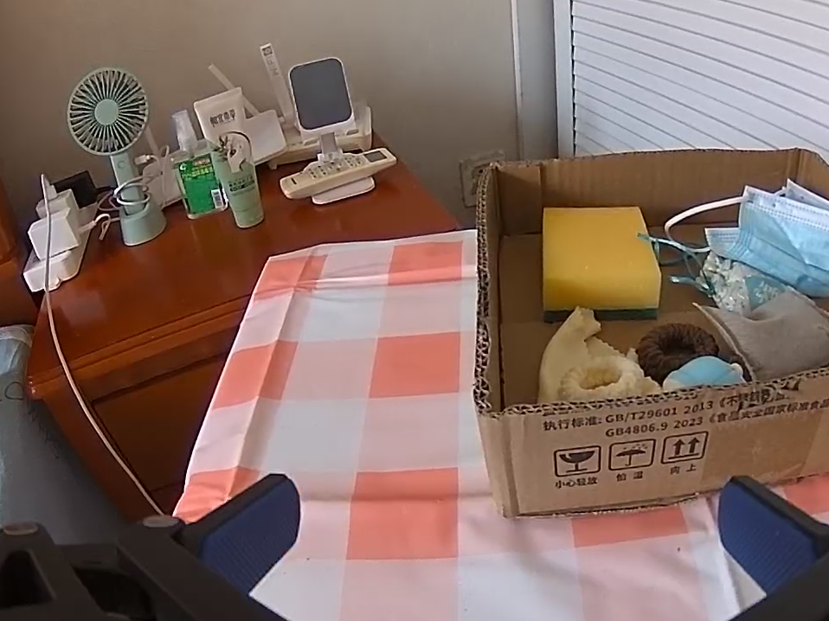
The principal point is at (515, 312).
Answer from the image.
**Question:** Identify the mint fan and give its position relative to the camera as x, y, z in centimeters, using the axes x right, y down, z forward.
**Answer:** [-44.6, -24.4, 59.5]

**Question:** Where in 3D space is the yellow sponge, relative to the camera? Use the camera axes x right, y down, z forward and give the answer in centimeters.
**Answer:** [5.1, -3.6, 37.7]

